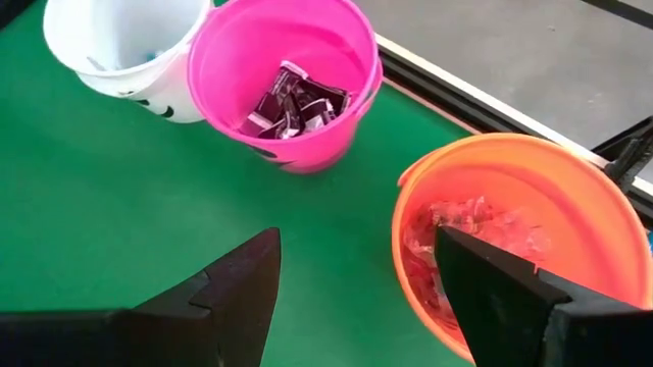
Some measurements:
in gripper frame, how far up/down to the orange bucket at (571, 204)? Down 4.0 centimeters
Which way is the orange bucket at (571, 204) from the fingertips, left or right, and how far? Right 15.9 centimeters
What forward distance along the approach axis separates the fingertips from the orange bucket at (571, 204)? 11.9 centimeters
